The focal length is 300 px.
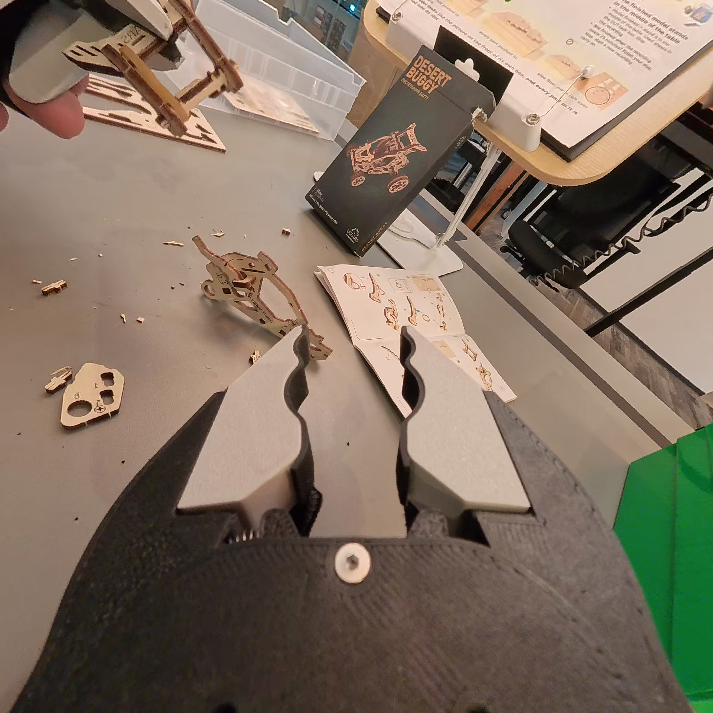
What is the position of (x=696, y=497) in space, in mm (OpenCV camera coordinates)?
(248, 103, 218)

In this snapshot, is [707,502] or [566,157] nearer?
[707,502]

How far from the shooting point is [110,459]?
0.424ft

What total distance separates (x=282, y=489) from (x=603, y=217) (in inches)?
94.86

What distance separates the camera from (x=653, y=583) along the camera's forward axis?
0.183 metres

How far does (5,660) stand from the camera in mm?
89

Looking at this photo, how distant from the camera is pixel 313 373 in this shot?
21.0 centimetres

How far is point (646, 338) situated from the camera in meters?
3.635

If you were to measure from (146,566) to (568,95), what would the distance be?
44.4 centimetres

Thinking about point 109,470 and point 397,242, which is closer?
point 109,470

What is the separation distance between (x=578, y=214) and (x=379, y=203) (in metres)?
2.142

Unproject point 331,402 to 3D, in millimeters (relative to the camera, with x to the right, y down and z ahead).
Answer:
(-17, 31, 201)

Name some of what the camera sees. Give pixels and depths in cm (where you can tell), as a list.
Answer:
- dark kit box (389, 154): 30.1 cm
- open instruction booklet (405, 320)
- grey table (154, 200): 24.0 cm
- punched plywood sheet (154, 123)
- flat cut-out offcut (92, 395): 13.6 cm

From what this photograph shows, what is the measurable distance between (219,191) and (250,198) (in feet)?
0.097

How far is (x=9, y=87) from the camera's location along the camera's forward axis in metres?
0.134

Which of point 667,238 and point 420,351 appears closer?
point 420,351

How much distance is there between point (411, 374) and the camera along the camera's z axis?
10.2cm

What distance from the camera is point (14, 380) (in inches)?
5.12
